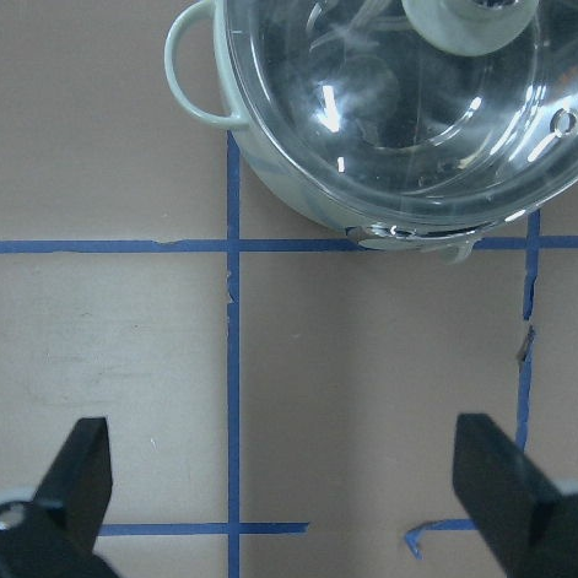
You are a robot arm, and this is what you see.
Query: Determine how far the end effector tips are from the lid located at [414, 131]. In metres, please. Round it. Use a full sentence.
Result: Distance from the claw tips to the lid located at [414, 131] is estimated at 0.28 m.
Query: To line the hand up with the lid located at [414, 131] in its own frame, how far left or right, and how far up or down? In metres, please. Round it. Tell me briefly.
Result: It's 0.10 m to the right and 0.10 m up.
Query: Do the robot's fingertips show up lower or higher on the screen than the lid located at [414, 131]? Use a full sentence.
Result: The robot's fingertips are lower in the photo.
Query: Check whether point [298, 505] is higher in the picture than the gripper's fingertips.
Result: No.
